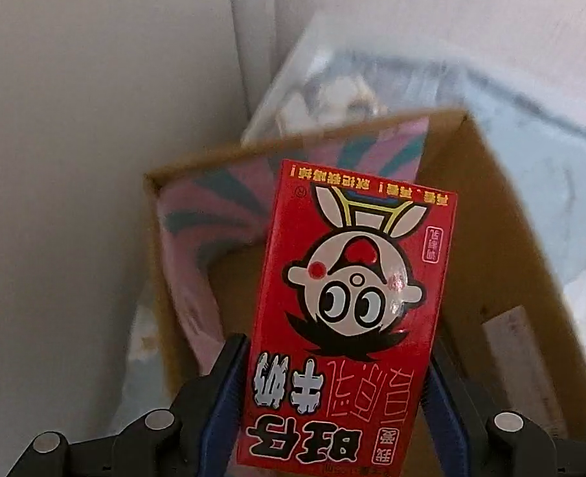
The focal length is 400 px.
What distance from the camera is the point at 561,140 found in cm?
31.1

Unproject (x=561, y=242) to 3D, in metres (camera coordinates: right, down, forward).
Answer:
(0.226, -0.001, 0.283)

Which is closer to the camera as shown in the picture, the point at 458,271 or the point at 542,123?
the point at 458,271

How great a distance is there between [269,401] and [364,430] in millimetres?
26

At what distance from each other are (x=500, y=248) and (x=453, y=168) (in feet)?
0.176

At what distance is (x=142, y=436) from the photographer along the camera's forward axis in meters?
0.071

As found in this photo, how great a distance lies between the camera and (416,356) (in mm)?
95

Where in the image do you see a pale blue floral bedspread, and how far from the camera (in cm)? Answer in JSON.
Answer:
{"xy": [539, 114], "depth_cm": 31.3}

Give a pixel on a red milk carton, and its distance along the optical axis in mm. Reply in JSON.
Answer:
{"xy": [351, 321], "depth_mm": 97}

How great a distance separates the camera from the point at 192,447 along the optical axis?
0.229ft

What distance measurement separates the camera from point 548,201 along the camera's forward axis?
0.970 feet

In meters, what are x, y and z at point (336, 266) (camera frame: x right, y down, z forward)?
(0.011, 0.007, 0.098)

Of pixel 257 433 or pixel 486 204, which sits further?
pixel 486 204

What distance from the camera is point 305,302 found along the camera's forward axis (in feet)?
0.320

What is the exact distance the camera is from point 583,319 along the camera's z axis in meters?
0.254

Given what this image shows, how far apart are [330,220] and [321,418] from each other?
5.1 cm

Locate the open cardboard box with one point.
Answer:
(523,249)

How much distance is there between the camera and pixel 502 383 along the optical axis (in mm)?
185

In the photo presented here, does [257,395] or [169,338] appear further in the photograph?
[169,338]

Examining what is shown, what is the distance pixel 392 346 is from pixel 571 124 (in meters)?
0.355
